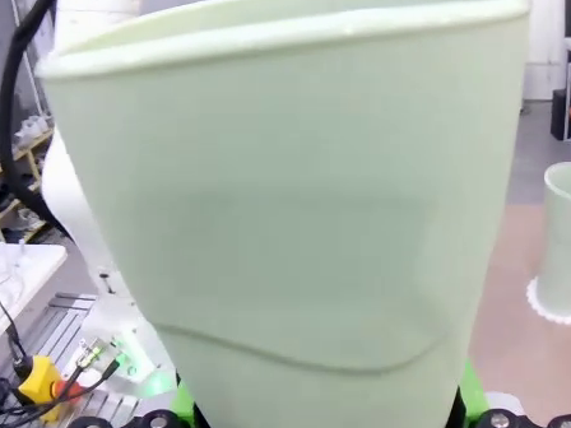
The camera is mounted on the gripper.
Along the camera's viewing axis, the point at [474, 401] is 4.1 inches out.
The picture puts the point at [349, 347] at a depth of 2.8 inches.
The point at [389, 396] appears at a camera distance of 3.2 inches.
The depth gap between the point at [208, 237] and the farther point at [555, 120] is 108.9 inches.
Looking through the camera, the point at [557, 180] is about 16.9 inches away.
From where the picture was taken, the point at [474, 354] is about 17.3 inches away.
